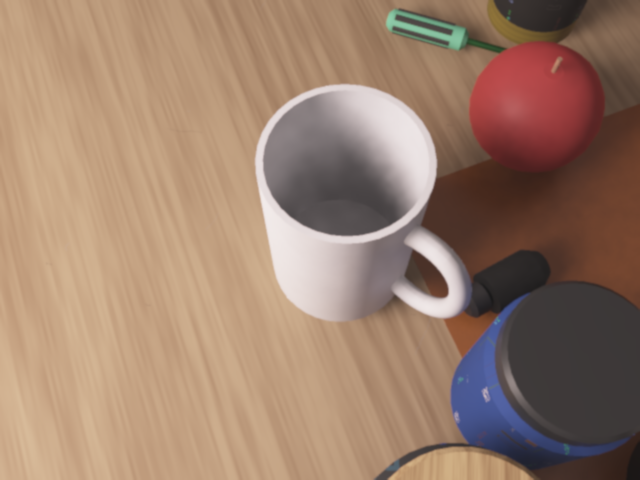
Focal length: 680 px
The depth of the mug near (x=347, y=190) is 38.7 centimetres.
The extra depth of the screwdriver near (x=434, y=31) over the jar near (x=553, y=376) is 17.7 centimetres.
Relative to the camera, the plug near (x=507, y=282) sits at a depth of 35.7 centimetres.
Of the surface at (x=515, y=309) and the surface at (x=470, y=356), the camera is closer to the surface at (x=515, y=309).
Along the camera's viewing axis, the surface at (x=450, y=426) is 35.2 centimetres out.
The distance from the camera to the surface at (x=522, y=389) comes out to 25.5 centimetres.
Along the camera's viewing axis, the surface at (x=324, y=249) is 27.9 centimetres out.
